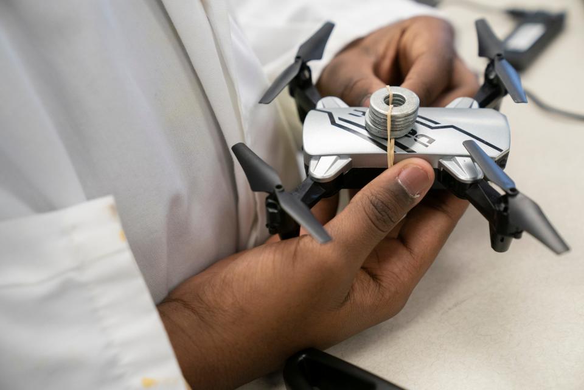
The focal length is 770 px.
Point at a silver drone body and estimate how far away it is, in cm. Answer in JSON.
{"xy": [423, 141], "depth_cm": 35.0}
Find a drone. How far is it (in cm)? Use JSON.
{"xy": [429, 138], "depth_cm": 35.1}
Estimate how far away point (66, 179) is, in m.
0.311
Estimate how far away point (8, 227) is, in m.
0.296
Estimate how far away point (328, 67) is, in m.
0.475
